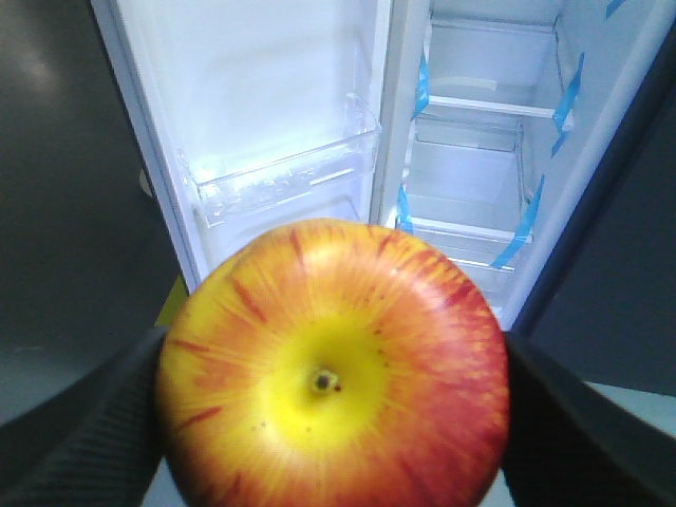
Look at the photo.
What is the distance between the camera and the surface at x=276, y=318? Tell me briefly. Around 9.7 centimetres.
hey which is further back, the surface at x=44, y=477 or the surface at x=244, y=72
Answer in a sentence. The surface at x=244, y=72 lies farther out.
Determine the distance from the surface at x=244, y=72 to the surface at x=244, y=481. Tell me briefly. approx 63.3 centimetres
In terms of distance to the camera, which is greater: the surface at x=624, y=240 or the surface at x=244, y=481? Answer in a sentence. The surface at x=624, y=240 is deeper.
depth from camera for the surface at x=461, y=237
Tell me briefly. 118.9 centimetres, roughly.
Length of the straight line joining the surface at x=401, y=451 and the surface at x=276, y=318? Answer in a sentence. My estimate is 3.2 centimetres.
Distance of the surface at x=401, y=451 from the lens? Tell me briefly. About 8.8 centimetres from the camera.
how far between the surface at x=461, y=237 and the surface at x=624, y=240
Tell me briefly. Approximately 34.2 centimetres.
